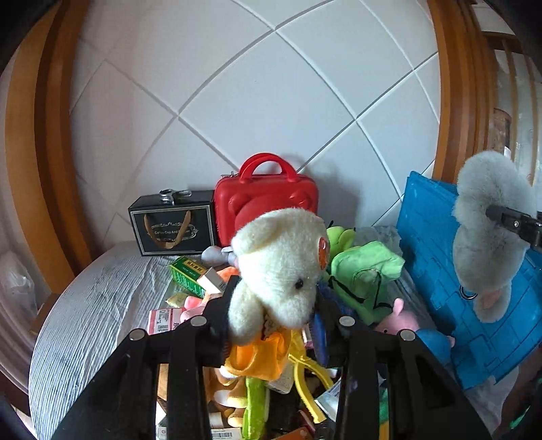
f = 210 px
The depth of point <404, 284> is 49.6 centimeters.
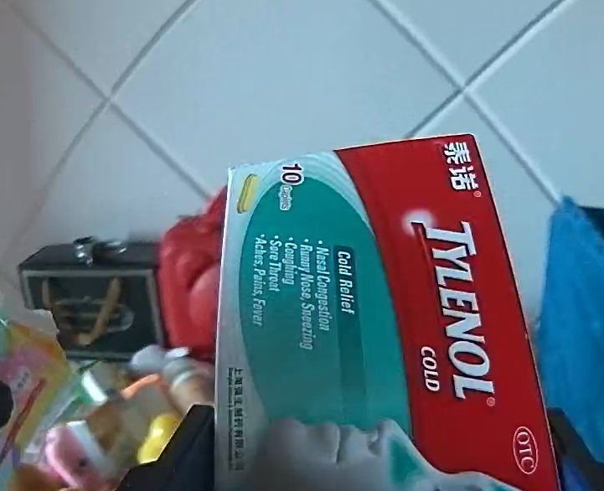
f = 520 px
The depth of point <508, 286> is 10.1 centimeters.
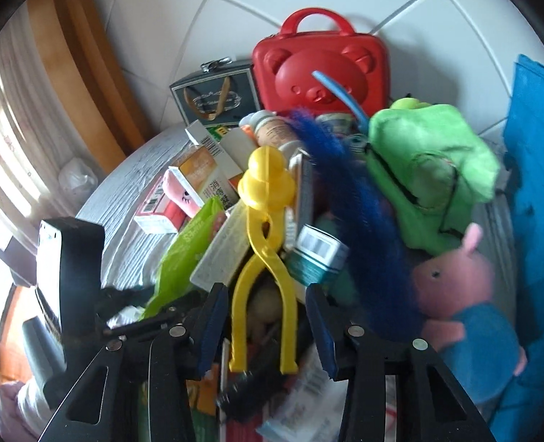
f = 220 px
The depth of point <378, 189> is 20.9 centimeters.
